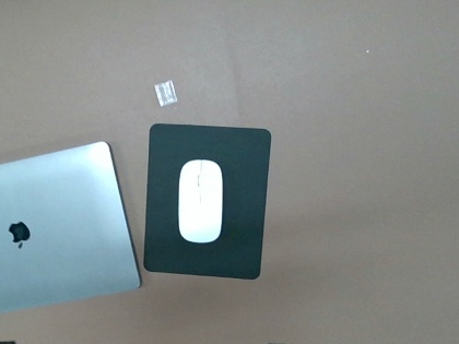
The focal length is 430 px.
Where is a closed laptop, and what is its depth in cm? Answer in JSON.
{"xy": [25, 244], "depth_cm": 59.9}
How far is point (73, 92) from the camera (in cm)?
58.1
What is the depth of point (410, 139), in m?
0.547
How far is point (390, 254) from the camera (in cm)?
56.7
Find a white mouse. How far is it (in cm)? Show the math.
Position in the image: (199, 201)
Edge pixels: (200, 159), (200, 242)
Span in pixels = 242 − 159 = 83 px
Real span ≈ 11.5 cm
Distance = focal length × real span / span in pixels = 430 × 11.5 / 83 = 59.6 cm
